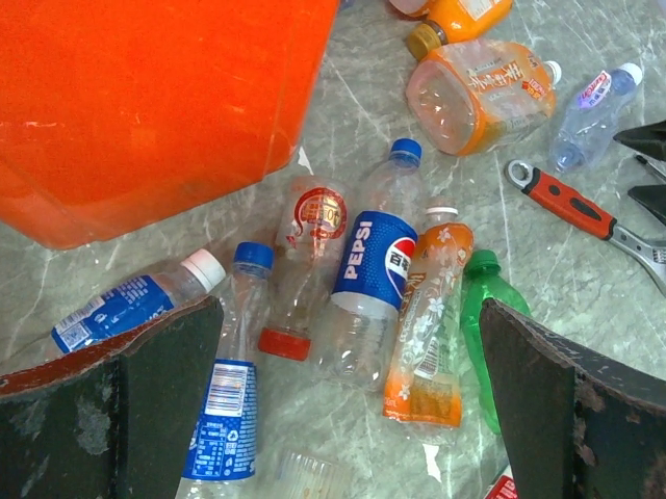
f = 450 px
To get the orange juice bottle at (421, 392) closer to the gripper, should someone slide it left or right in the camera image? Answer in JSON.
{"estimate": "left"}

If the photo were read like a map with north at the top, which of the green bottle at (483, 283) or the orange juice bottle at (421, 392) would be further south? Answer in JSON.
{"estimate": "the orange juice bottle"}

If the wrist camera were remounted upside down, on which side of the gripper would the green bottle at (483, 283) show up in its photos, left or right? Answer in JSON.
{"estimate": "left"}

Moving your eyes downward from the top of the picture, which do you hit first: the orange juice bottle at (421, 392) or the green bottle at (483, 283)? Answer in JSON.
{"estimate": "the green bottle"}

